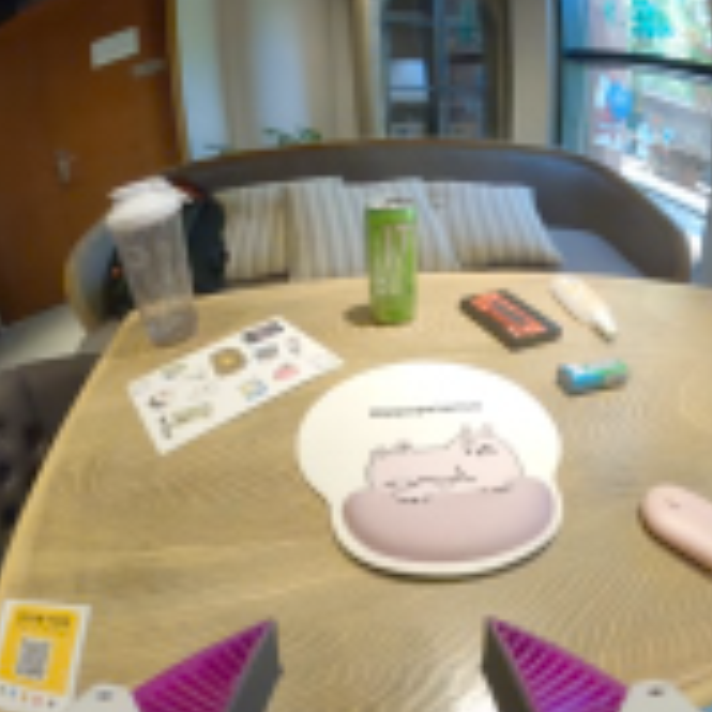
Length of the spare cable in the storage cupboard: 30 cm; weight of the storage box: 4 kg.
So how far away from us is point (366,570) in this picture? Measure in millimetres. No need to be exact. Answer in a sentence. From the viewpoint of this photo, point (366,570) is 294 mm away.
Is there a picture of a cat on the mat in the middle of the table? Yes, the mat shows a drawing of a pink cat.
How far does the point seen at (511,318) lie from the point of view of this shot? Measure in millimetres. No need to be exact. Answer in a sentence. The depth of the point seen at (511,318) is 543 mm.
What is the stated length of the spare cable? The stated length of the spare cable is 30 cm.
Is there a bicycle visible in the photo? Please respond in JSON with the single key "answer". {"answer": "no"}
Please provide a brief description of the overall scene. A light wooden table holds an assortment of everyday items, including a green can, a clear bottle with a white lid, and a printed mat with a wrist rest. Behind the table is a curved sofa with striped cushions, with a window to the right and a brown door to the left. Two purple gripper fingers extend into the view from the bottom edge.
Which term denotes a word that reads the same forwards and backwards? A palindrome
